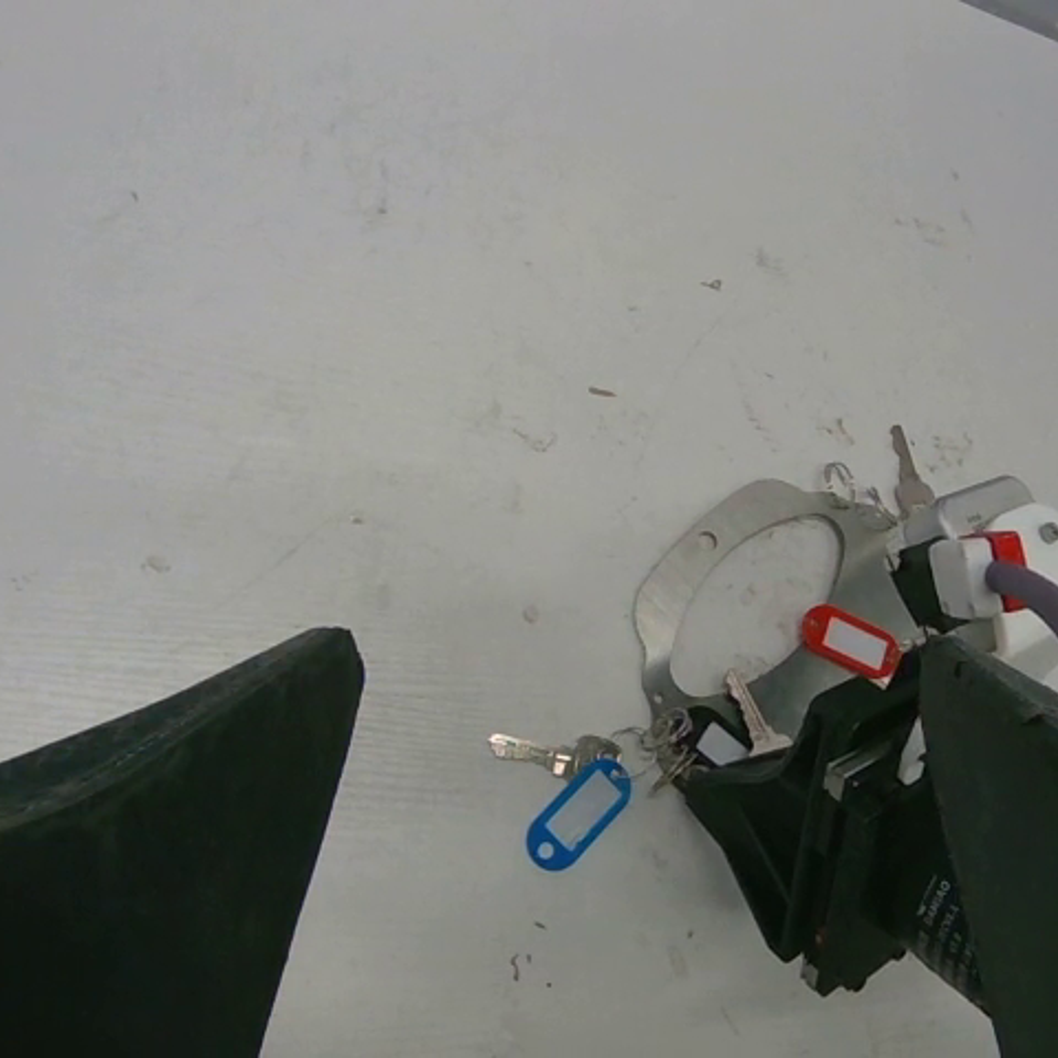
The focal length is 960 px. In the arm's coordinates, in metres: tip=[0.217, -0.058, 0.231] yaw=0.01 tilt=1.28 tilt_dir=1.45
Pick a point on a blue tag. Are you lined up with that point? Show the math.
Blue tag: pixel (567, 827)
Where the gripper would land if it went straight down: (410, 794)
Error right in the image ≈ 0.059 m
Error up in the image ≈ -0.010 m
Image right, in the arm's axes = (cos(yaw), sin(yaw)) = (cos(0.01), sin(0.01)) = (1.000, 0.010)
Image up, in the arm's axes = (-sin(yaw), cos(yaw)) = (-0.010, 1.000)
Move = error right × image right + error up × image up = 0.059 × (1.000, 0.010) + (-0.010) × (-0.010, 1.000) = (0.059, -0.009) m
Target = tip + move = (0.217, -0.058) + (0.059, -0.009) = (0.276, -0.067) m
Distance to move = √(0.059² + (-0.009)²) = 0.060 m
Lined up (within 0.02 m)? 0.060 ≥ 0.02, so no
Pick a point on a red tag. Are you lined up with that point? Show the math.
Red tag: pixel (847, 640)
Where the gripper would land if it went straight down: (410, 794)
Error right in the image ≈ 0.186 m
Error up in the image ≈ 0.077 m
Image right, in the arm's axes = (cos(yaw), sin(yaw)) = (cos(0.01), sin(0.01)) = (1.000, 0.010)
Image up, in the arm's axes = (-sin(yaw), cos(yaw)) = (-0.010, 1.000)
Move = error right × image right + error up × image up = 0.186 × (1.000, 0.010) + 0.077 × (-0.010, 1.000) = (0.185, 0.079) m
Target = tip + move = (0.217, -0.058) + (0.185, 0.079) = (0.402, 0.021) m
Distance to move = √(0.185² + 0.079²) = 0.201 m
Lined up (within 0.02 m)? 0.201 ≥ 0.02, so no
